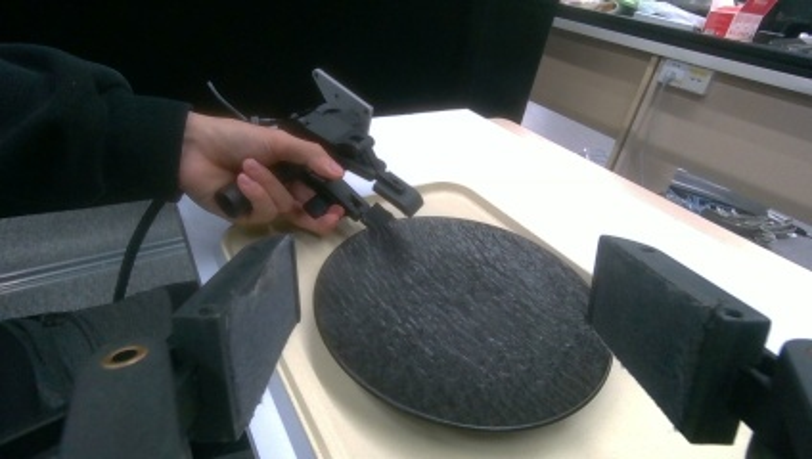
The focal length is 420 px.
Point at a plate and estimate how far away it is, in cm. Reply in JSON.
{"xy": [460, 316], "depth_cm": 29.2}
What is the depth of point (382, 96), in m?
0.92
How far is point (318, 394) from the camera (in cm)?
24.7
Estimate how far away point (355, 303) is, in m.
0.29
